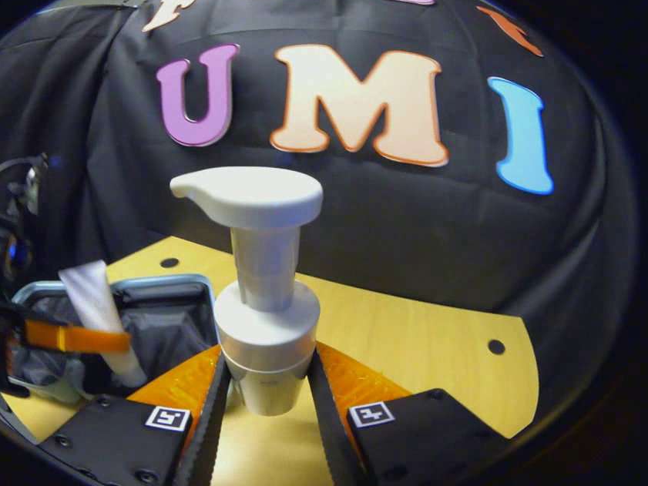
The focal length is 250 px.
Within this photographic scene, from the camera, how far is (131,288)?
373 millimetres

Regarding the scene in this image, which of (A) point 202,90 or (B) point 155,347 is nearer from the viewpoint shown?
(B) point 155,347

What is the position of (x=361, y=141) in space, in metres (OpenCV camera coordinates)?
(0.086, -0.232, 0.463)

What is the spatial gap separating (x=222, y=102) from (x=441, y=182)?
524 millimetres

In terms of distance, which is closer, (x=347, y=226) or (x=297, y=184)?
(x=297, y=184)

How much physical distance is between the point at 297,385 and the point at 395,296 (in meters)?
0.504

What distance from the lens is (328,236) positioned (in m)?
0.567

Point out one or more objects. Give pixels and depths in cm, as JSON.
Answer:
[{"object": "pump bottle", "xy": [263, 303], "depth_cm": 8.5}]

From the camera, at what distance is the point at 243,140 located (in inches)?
19.93

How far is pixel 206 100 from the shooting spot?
1.506 ft

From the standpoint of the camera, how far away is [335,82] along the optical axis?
0.433 meters

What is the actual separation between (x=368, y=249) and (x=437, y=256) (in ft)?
0.529

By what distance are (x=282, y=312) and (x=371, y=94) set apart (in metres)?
0.528

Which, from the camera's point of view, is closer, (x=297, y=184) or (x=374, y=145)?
(x=297, y=184)

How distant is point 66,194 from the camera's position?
53.6cm

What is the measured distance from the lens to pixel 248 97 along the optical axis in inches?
18.18

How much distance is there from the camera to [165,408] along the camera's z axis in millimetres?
54

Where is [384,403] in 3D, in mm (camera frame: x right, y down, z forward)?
(27, 65, 71)
